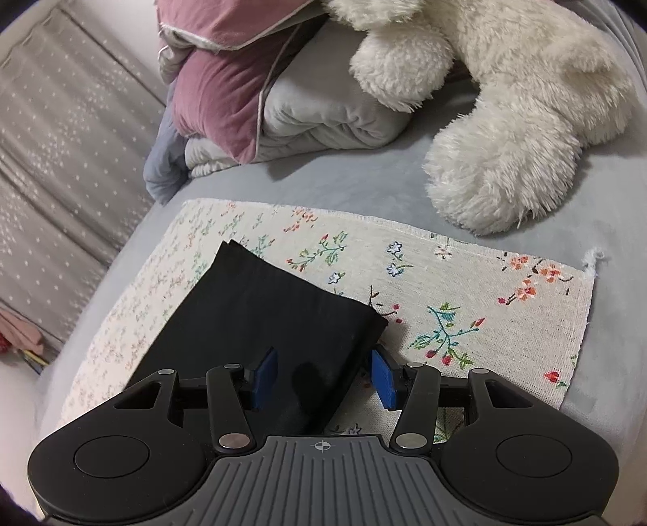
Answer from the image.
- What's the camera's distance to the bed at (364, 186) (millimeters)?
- 220 mm, roughly.
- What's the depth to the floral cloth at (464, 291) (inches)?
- Estimated at 5.0 in.
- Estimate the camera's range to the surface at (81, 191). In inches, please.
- It's about 57.9 in away.
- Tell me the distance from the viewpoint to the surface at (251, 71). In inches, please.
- The surface at (251, 71) sits about 10.2 in away.
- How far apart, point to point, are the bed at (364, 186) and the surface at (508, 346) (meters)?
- Somewhere around 0.159 m.
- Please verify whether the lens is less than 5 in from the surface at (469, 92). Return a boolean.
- false
